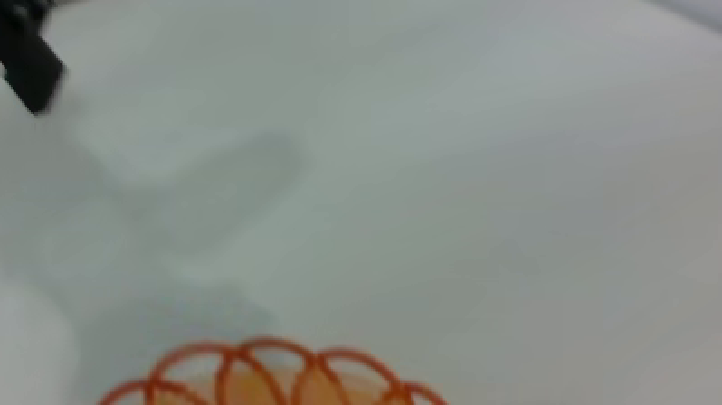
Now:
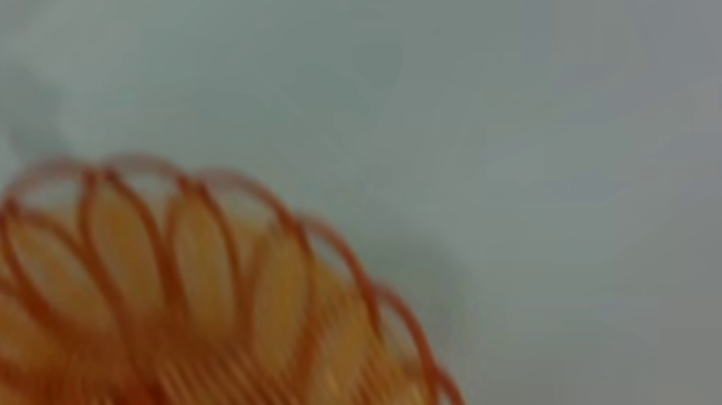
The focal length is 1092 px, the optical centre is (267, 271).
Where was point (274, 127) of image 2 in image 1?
[405, 327]
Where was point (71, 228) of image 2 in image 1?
[208, 398]
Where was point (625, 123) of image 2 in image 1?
out of view
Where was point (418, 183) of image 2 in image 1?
[541, 374]
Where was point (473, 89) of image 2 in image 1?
[595, 293]
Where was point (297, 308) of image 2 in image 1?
out of view
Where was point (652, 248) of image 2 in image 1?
out of view
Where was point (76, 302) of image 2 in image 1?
out of view
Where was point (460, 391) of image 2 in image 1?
out of view
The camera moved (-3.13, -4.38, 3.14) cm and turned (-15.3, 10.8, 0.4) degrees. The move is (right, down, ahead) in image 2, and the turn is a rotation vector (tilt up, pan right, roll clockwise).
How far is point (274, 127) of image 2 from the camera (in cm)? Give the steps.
Match in image 1: (405, 327)
Lens distortion: small
Without the rotation = (405, 327) rotated by (15.3, -10.8, -0.4) degrees = (197, 31)
Disparity in y = 31 − 127 = -96 px
Pixels from centre = 31 − 271 = -240 px
Depth = (focal length × move down − pixels from centre × move ahead) ÷ disparity = (1092 × (-4.38) − (-240) × 3.14) ÷ (-96) = (-4782.96 − (-753.6)) ÷ (-96) = -4029.36 ÷ (-96) = 42.0 cm
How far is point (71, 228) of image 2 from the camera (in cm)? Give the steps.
Match in image 1: (208, 398)
Lens distortion: small
Without the rotation = (208, 398) rotated by (15.3, -10.8, -0.4) degrees = (-5, 104)
Disparity in y = 104 − 228 = -124 px
Pixels from centre = 104 − 271 = -167 px
Depth = (focal length × move down − pixels from centre × move ahead) ÷ disparity = (1092 × (-4.38) − (-167) × 3.14) ÷ (-124) = (-4782.96 − (-524.38)) ÷ (-124) = -4258.58 ÷ (-124) = 34.3 cm
